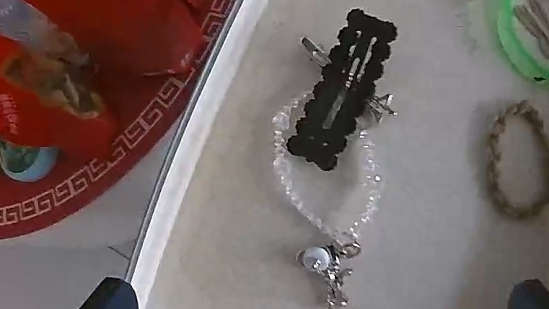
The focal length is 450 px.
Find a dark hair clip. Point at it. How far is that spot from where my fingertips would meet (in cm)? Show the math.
Where the fingertips would meet: pixel (320, 270), depth ~ 13.1 cm
Dark hair clip: pixel (346, 86), depth ~ 22.2 cm
Ahead = object depth - fingertip depth = 22.2 - 13.1 = 9.1 cm
Right of the fingertips ~ 1.3 cm
Down from the fingertips ~ -6.9 cm
Straight-line distance = sqrt(ahead**2 + right**2 + down**2) = sqrt(9.1**2 + 1.3**2 + (-6.9)**2) = 11.5 cm
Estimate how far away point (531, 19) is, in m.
0.243
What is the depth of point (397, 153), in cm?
23.1
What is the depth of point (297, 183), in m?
0.224
